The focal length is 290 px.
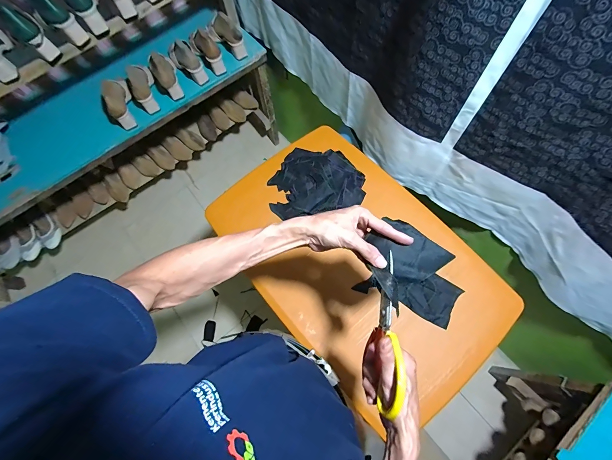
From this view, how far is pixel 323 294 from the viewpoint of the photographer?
2.459 ft

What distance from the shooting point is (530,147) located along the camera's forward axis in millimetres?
583

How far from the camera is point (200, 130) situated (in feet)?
5.052

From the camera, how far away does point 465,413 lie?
1329mm

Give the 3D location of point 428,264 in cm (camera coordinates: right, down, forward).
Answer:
(18.2, 5.2, 43.8)

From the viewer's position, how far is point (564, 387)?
933mm

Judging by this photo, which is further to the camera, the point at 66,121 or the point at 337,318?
the point at 66,121

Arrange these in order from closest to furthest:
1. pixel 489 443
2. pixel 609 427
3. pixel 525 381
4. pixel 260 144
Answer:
1. pixel 609 427
2. pixel 525 381
3. pixel 489 443
4. pixel 260 144

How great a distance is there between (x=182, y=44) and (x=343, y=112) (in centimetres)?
64.0

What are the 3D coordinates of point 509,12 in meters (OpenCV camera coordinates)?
(0.307, -0.327, 0.443)

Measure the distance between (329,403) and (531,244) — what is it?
709 mm

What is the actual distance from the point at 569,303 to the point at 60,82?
1917 millimetres

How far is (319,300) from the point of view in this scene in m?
0.749

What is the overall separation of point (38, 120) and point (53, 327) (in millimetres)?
1354

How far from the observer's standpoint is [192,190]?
1706 millimetres

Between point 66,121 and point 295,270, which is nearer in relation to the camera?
point 295,270

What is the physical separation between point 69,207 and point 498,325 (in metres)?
1.768

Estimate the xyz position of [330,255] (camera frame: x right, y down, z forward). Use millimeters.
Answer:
(62, 66, 756)

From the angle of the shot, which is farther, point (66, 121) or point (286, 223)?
point (66, 121)

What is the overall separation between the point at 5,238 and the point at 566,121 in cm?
199.7

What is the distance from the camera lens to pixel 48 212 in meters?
1.377

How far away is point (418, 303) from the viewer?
0.734 metres

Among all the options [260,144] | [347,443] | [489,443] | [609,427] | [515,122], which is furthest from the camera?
[260,144]
